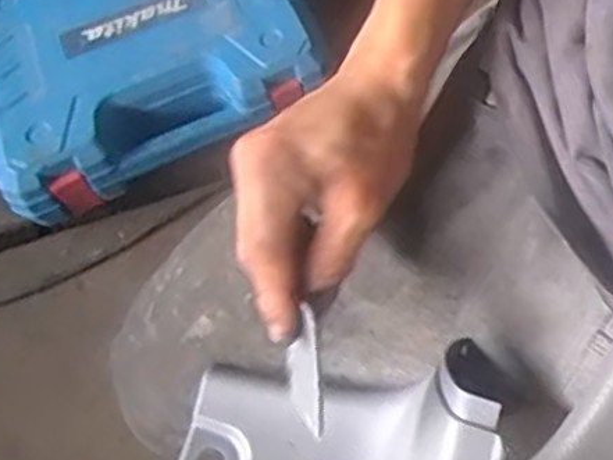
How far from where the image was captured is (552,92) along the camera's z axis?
380 millimetres

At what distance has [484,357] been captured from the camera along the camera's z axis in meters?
0.453

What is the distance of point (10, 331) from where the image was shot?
685 millimetres

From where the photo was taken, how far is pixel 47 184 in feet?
2.172

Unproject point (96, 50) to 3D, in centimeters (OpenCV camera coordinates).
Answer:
(-17.6, -15.5, 69.9)

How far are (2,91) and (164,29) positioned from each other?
0.451 feet

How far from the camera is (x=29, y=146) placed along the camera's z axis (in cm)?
66.2

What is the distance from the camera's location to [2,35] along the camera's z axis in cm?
71.9

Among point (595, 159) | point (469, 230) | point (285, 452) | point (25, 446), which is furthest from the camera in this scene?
point (25, 446)

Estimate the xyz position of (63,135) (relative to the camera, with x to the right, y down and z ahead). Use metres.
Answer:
(-0.188, -0.077, 0.659)

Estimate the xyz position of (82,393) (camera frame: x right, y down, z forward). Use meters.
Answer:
(-0.163, 0.118, 0.656)

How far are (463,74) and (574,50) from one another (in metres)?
0.071

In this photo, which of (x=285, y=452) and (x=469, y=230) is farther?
(x=285, y=452)

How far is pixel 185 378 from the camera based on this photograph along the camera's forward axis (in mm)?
518

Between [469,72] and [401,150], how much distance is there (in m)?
0.080

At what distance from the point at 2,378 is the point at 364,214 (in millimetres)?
413

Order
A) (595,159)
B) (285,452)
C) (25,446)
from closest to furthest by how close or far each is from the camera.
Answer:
(595,159), (285,452), (25,446)

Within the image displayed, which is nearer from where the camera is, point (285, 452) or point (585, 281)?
point (585, 281)

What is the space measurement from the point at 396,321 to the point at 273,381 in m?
0.081

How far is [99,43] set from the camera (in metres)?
0.705

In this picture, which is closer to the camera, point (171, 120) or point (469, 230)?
point (469, 230)

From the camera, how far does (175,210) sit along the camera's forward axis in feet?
2.331

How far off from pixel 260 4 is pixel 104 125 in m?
0.163
